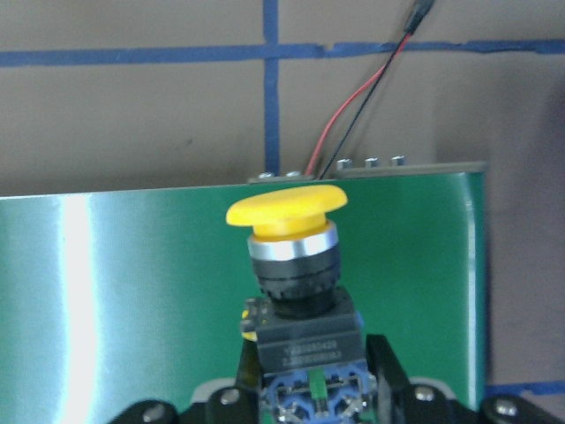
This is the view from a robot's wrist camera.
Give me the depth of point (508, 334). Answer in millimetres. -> 291 millimetres
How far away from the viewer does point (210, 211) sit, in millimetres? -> 209 millimetres
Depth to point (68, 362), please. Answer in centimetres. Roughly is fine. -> 21 centimetres
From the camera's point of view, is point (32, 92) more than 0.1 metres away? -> yes
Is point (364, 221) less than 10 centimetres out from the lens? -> no
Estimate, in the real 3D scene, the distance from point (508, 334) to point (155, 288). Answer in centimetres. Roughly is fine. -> 24 centimetres
